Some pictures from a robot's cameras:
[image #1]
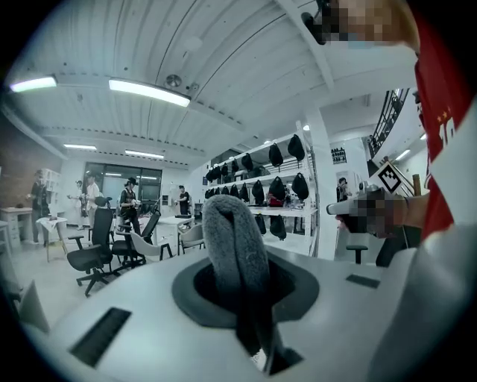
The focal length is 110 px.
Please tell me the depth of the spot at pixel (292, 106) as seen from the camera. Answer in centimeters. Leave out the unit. 176
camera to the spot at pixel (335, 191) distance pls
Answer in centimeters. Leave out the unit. 115
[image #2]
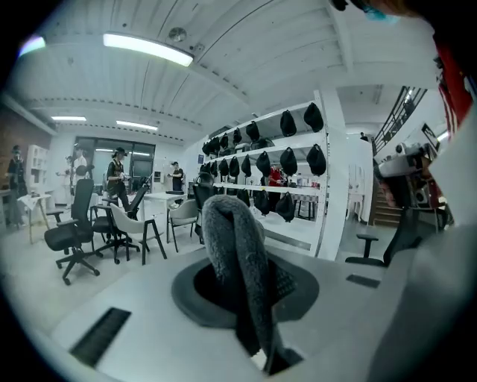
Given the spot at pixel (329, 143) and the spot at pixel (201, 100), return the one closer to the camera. spot at pixel (329, 143)
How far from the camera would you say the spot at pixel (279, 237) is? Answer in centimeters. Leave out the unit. 173
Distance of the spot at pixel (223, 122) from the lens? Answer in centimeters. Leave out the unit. 290
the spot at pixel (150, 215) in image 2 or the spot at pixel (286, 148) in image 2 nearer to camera spot at pixel (286, 148) in image 2
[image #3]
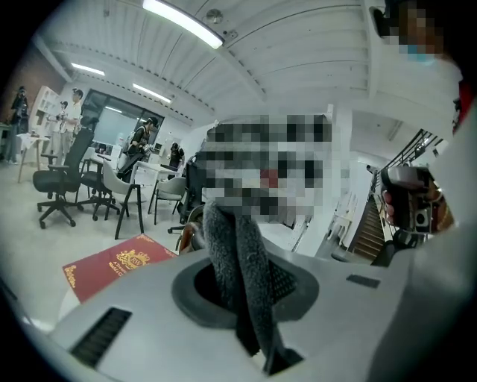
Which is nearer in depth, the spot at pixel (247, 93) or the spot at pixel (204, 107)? spot at pixel (247, 93)
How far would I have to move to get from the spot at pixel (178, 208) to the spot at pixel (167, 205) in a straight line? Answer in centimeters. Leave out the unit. 112
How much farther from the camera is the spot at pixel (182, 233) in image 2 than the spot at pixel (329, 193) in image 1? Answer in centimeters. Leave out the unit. 83
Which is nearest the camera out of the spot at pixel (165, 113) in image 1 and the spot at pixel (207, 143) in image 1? spot at pixel (165, 113) in image 1
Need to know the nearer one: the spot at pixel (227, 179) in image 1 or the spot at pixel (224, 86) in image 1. spot at pixel (224, 86) in image 1
